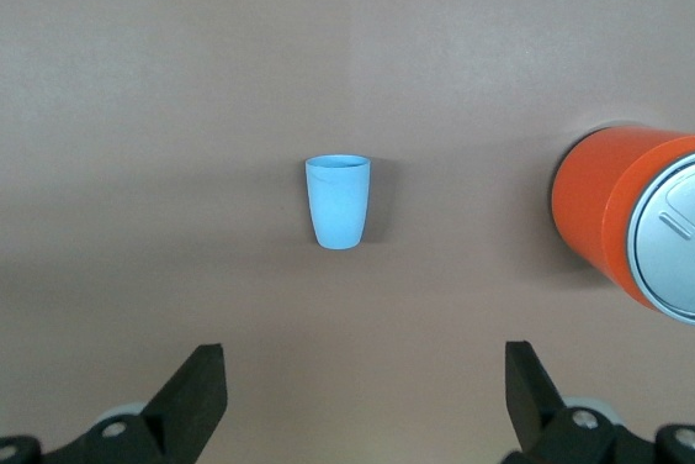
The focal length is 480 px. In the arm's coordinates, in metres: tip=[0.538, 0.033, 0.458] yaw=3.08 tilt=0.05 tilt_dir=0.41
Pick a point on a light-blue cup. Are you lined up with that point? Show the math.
Light-blue cup: pixel (339, 200)
Going straight down, the gripper lands at: (402, 172)
Offset right in the picture ≈ -0.072 m
Offset up in the picture ≈ -0.023 m
Picture right, in the arm's axes = (cos(yaw), sin(yaw)) = (cos(3.08), sin(3.08)) = (-0.998, 0.062)
Picture up, in the arm's axes = (-sin(yaw), cos(yaw)) = (-0.062, -0.998)
Move = offset right × picture right + offset up × picture up = -0.072 × (-0.998, 0.062) + (-0.023) × (-0.062, -0.998) = (0.073, 0.018) m
New position = tip + move = (0.538, 0.033) + (0.073, 0.018) = (0.611, 0.051) m
Distance to move = √(0.073² + 0.018²) = 0.075 m
Lined up (within 0.02 m)? 0.075 ≥ 0.02, so no
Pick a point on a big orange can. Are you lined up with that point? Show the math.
Big orange can: pixel (659, 231)
Going straight down, the gripper lands at: (402, 172)
Offset right in the picture ≈ 0.232 m
Offset up in the picture ≈ -0.026 m
Picture right, in the arm's axes = (cos(yaw), sin(yaw)) = (cos(3.08), sin(3.08)) = (-0.998, 0.062)
Picture up, in the arm's axes = (-sin(yaw), cos(yaw)) = (-0.062, -0.998)
Move = offset right × picture right + offset up × picture up = 0.232 × (-0.998, 0.062) + (-0.026) × (-0.062, -0.998) = (-0.230, 0.040) m
New position = tip + move = (0.538, 0.033) + (-0.230, 0.040) = (0.308, 0.073) m
Distance to move = √((-0.230)² + 0.040²) = 0.233 m
Lined up (within 0.02 m)? 0.233 ≥ 0.02, so no
